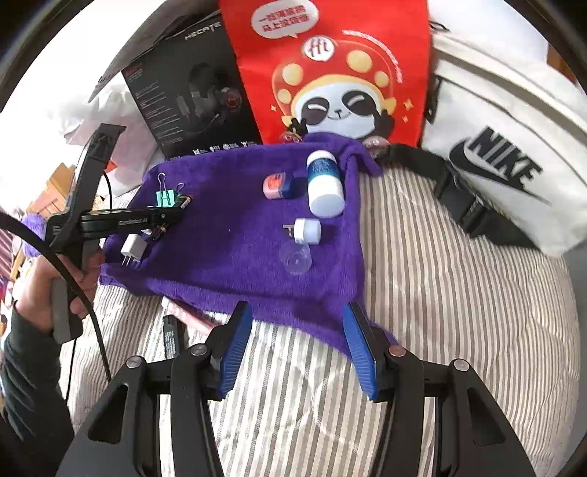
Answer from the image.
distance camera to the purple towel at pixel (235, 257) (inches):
8.9
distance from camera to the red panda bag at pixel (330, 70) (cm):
19.6
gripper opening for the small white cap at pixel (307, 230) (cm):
2.5
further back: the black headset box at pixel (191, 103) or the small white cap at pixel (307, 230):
black headset box
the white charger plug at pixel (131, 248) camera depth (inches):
9.2
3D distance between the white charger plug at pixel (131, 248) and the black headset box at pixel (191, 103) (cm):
22.9
